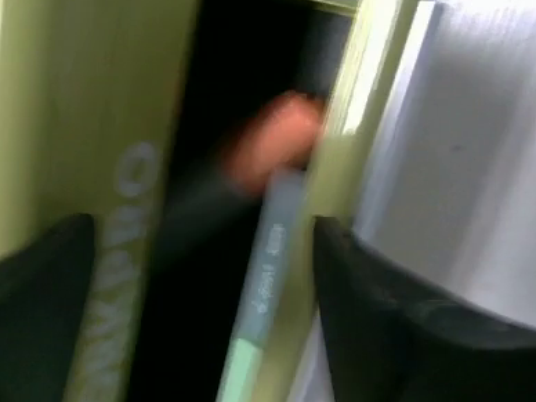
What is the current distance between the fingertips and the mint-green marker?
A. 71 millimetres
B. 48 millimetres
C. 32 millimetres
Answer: A. 71 millimetres
